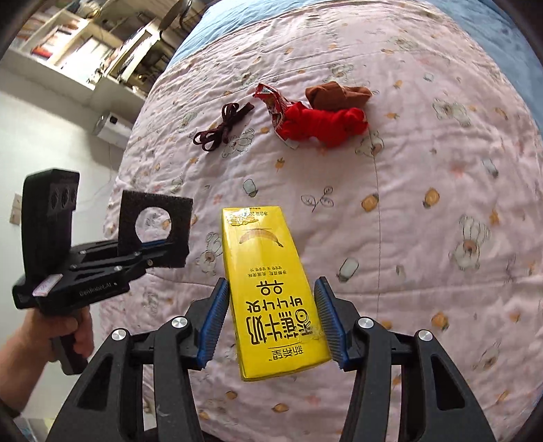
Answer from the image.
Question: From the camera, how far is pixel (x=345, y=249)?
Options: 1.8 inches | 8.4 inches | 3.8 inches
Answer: 8.4 inches

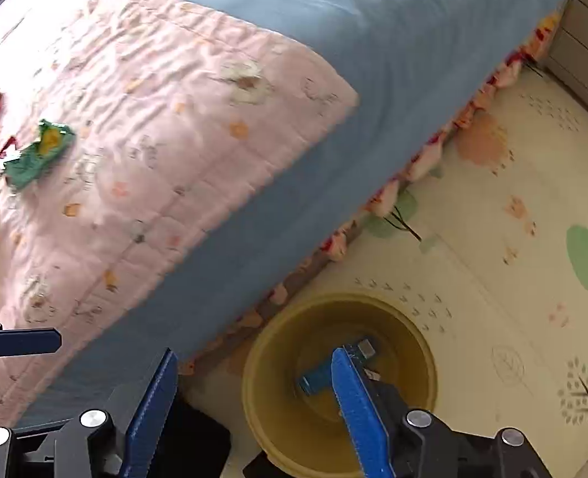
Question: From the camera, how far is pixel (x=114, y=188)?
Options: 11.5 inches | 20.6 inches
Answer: 11.5 inches

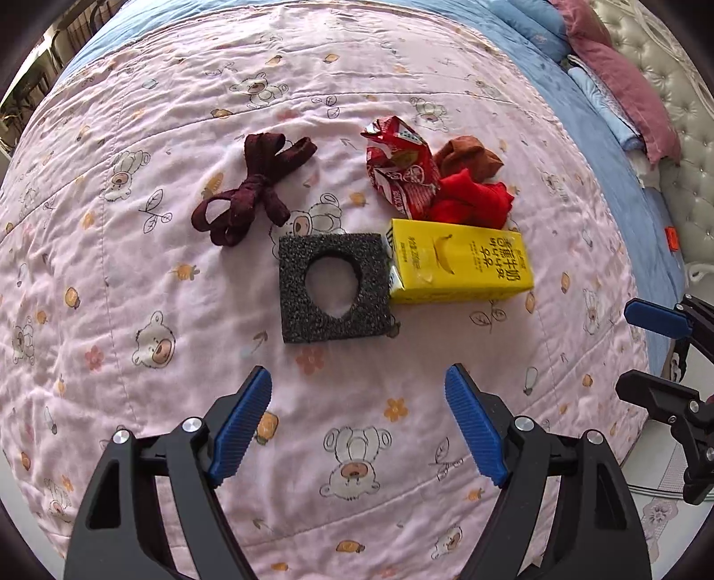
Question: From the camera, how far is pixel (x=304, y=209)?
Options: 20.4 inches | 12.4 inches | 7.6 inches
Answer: 7.6 inches

